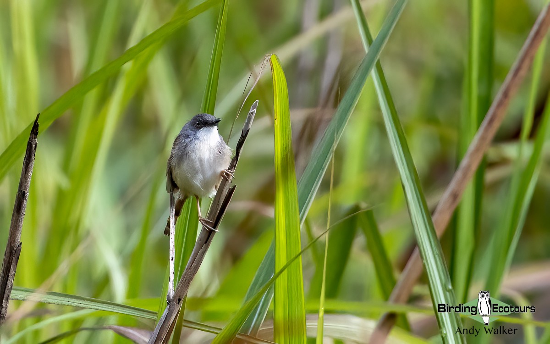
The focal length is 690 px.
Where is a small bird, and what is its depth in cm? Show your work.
Position in the image: (197, 164)
Edge pixels: (167, 234), (208, 114)
Apparent span = √((208 − 167)² + (234 − 114)²) = 127 px
Real span ≈ 5.3 cm
Depth = focal length × real span / apparent span = 690 × 5.3 / 127 = 28.8 cm
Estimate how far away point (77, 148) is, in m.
0.363
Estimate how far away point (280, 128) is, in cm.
23.2
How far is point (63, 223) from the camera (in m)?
0.338
